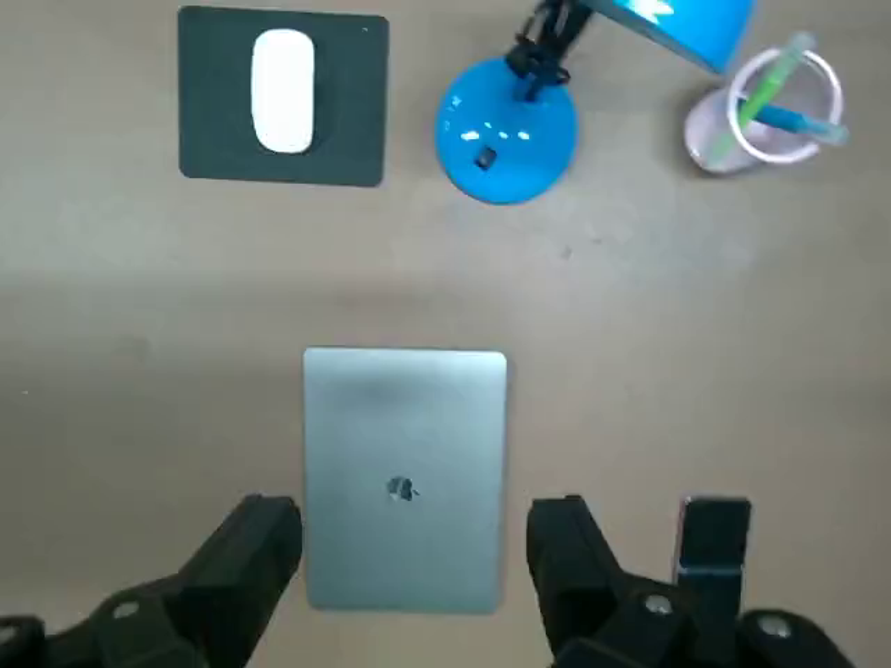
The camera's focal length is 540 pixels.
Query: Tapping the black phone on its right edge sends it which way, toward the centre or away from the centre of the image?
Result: toward the centre
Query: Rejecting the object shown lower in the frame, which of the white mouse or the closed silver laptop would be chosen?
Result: the white mouse
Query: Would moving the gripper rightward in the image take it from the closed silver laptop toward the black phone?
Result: yes
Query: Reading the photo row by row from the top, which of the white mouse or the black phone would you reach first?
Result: the white mouse
